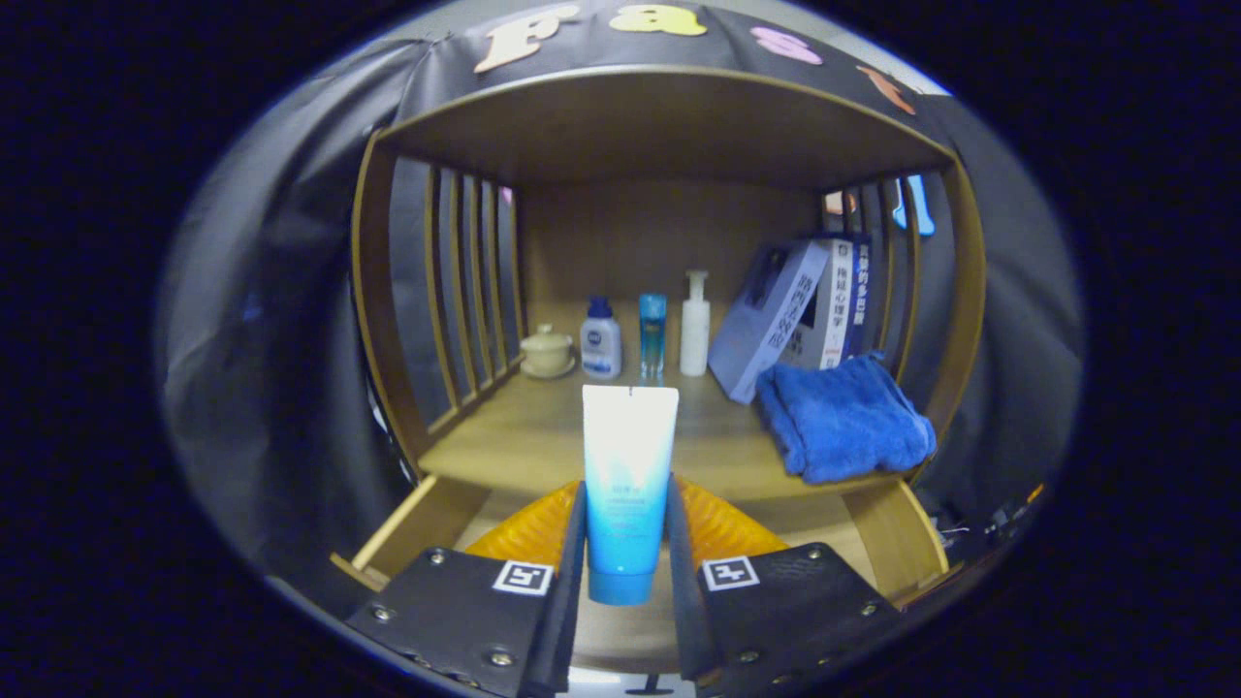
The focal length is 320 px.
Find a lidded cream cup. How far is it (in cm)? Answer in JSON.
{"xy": [548, 350], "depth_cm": 46.5}
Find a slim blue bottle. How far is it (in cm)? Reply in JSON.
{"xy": [652, 335], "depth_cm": 46.7}
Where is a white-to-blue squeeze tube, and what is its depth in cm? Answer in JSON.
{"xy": [626, 484], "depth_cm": 12.0}
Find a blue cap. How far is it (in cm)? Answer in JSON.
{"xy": [599, 309], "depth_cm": 45.0}
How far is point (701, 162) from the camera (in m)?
0.349
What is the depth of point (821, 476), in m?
0.220
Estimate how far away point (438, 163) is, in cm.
24.3
